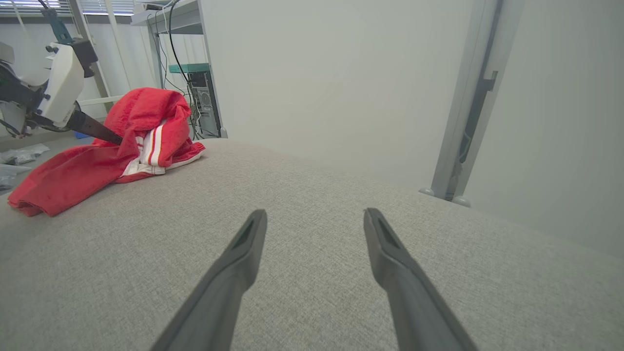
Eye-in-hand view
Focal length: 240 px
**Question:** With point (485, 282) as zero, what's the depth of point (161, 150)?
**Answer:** around 16.4 centimeters

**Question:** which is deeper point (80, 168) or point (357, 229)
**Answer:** point (80, 168)

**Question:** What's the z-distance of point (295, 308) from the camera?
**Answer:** around 14.7 centimeters

